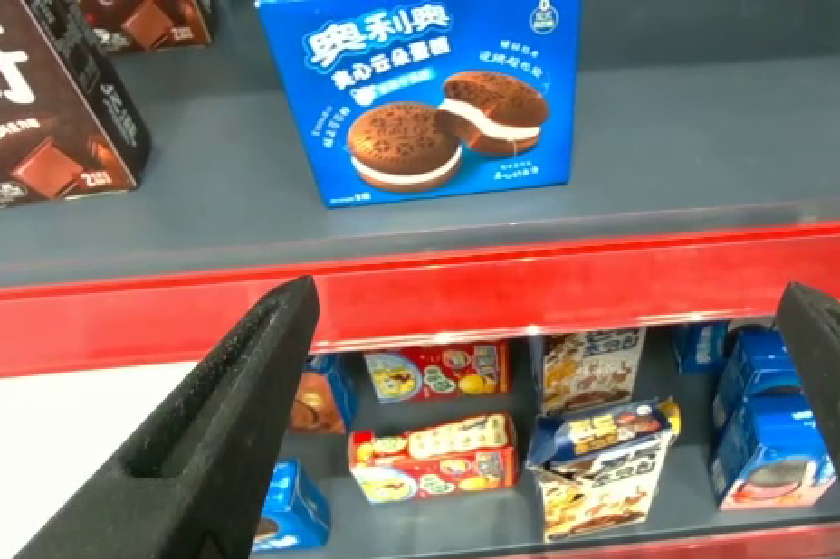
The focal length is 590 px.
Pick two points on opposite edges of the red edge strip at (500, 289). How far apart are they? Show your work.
Actual size ≈ 4.0 cm
Edge pixels: (497, 248), (504, 336)
Size in the image = √((504 - 497)² + (336 - 248)²) = 88 px
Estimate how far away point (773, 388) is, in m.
0.533
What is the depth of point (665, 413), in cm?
48.6
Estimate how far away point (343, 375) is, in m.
0.626
